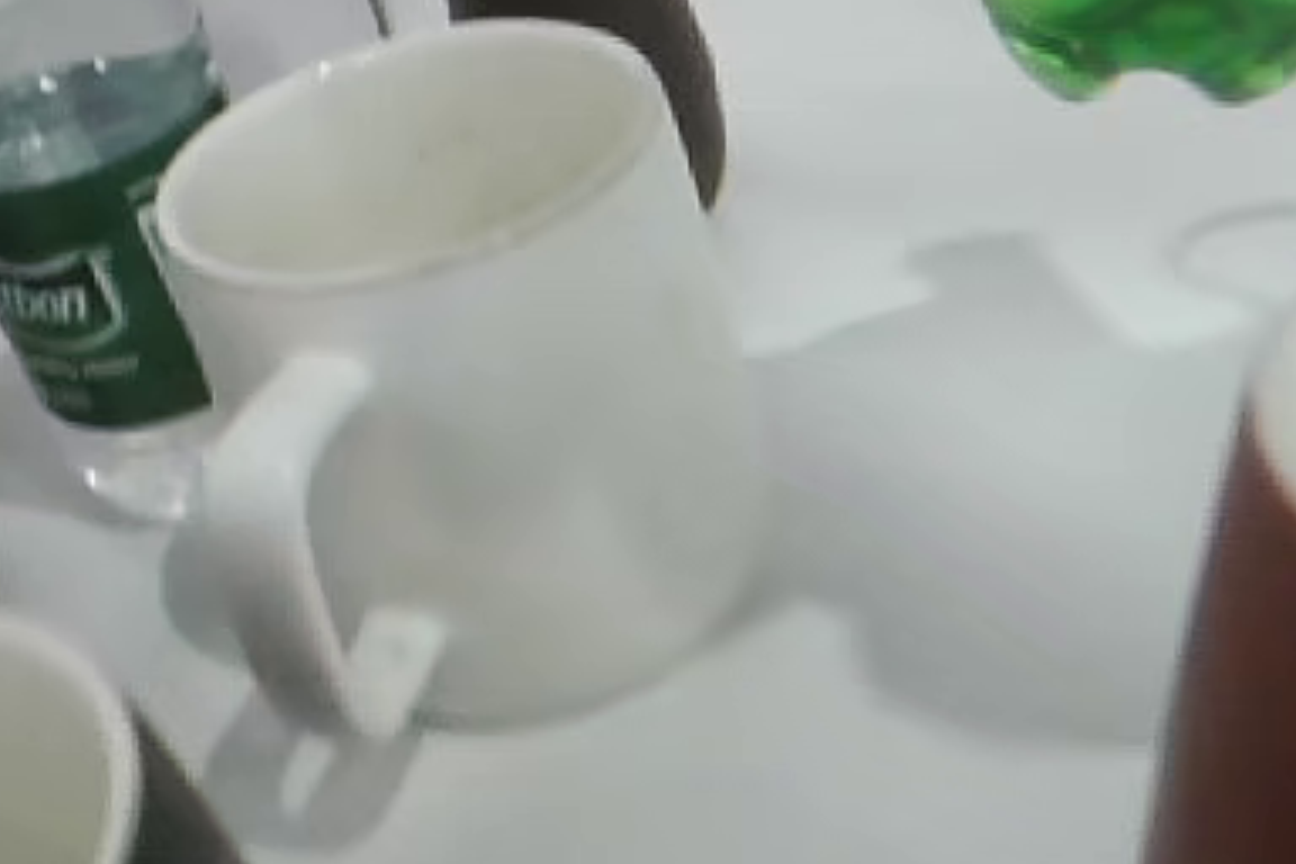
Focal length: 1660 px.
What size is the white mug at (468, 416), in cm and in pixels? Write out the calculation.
Actual size: about 12.1 cm
Edge pixels: (376, 49), (543, 716)
Size in pixels = sqrt((543 - 376)^2 + (716 - 49)^2) = 688 px
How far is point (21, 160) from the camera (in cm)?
29.5
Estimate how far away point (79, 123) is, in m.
0.295
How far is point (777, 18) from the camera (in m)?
0.473
